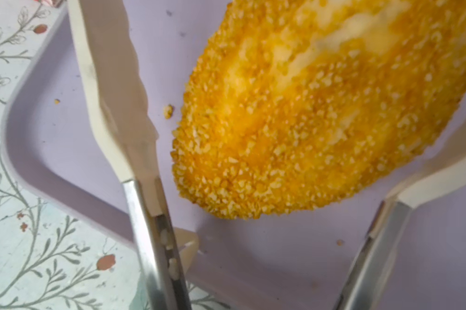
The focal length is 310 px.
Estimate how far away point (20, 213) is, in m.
0.157
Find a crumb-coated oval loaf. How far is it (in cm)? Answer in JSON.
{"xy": [337, 73], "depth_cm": 9.5}
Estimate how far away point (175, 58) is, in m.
0.163
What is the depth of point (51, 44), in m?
0.159
